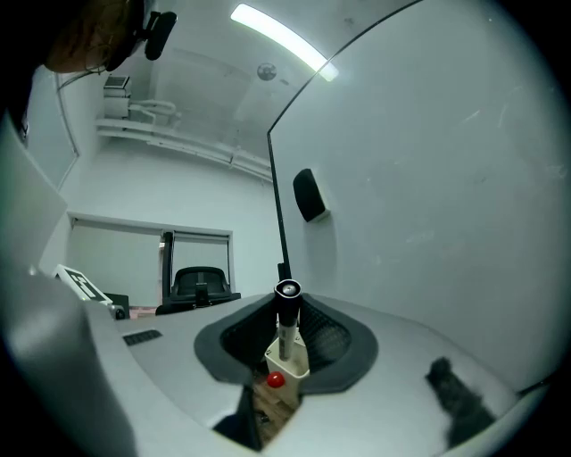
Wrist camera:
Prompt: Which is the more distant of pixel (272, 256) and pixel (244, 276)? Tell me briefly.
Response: Between pixel (272, 256) and pixel (244, 276), the one lying at greater depth is pixel (272, 256).

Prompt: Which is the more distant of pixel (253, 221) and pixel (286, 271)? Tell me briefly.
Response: Between pixel (253, 221) and pixel (286, 271), the one lying at greater depth is pixel (253, 221).

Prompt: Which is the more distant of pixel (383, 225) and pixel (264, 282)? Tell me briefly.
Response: Between pixel (383, 225) and pixel (264, 282), the one lying at greater depth is pixel (264, 282).

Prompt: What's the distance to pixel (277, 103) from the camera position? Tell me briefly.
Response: Pixel (277, 103) appears at a camera distance of 1.69 m.

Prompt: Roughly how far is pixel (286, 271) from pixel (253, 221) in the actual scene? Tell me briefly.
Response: A string stretched from pixel (286, 271) to pixel (253, 221) would measure 1.75 m.

